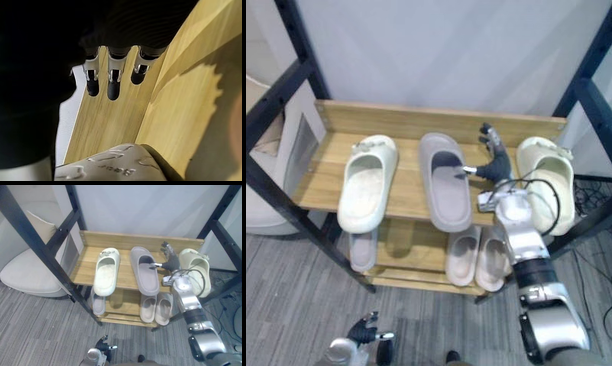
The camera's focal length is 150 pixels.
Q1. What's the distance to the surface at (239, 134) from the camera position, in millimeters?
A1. 73 millimeters

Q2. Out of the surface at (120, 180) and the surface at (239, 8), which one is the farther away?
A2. the surface at (239, 8)

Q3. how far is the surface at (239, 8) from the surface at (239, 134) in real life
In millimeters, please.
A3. 80 millimeters

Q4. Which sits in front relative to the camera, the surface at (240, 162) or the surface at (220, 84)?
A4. the surface at (240, 162)

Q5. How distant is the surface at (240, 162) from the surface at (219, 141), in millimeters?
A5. 16 millimeters

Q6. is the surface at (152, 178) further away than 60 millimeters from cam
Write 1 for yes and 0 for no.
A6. 1

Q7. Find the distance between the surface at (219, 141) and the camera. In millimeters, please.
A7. 83 millimeters

